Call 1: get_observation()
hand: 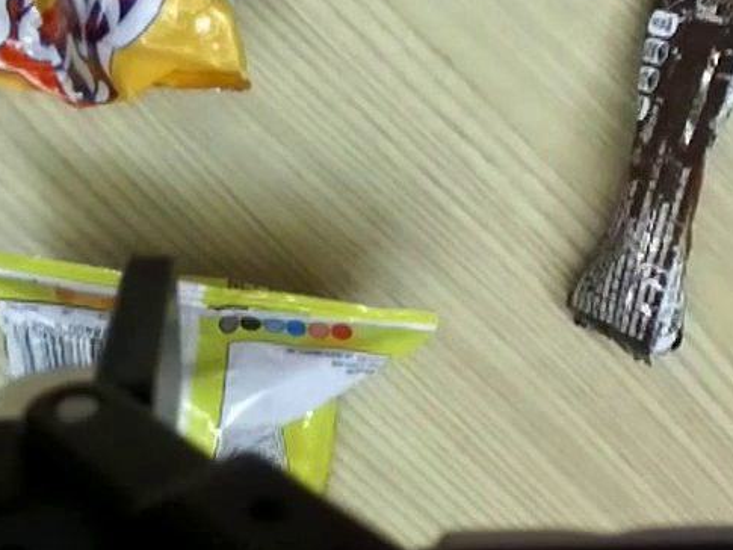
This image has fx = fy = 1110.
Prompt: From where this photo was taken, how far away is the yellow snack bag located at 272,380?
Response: 307 mm

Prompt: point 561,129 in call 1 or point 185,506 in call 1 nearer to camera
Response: Point 185,506 in call 1

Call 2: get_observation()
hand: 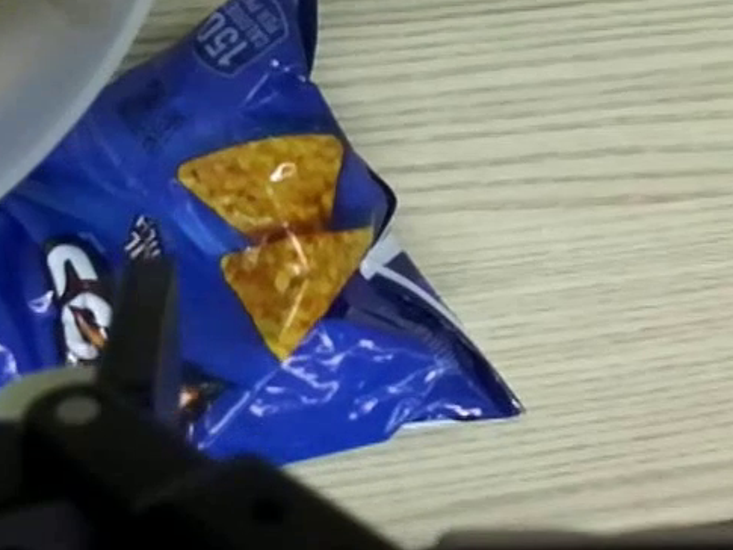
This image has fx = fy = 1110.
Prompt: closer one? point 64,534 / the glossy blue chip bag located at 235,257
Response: Point 64,534

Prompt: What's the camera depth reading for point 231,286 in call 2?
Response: 233 mm

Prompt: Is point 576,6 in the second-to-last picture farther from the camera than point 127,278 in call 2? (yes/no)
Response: Yes

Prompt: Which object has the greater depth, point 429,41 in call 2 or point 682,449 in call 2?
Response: Point 682,449 in call 2

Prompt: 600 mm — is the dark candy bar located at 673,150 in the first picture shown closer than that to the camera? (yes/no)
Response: Yes

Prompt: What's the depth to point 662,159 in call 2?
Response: 309 mm

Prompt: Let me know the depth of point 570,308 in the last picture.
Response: 314 mm

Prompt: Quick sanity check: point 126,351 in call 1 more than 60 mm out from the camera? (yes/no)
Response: Yes

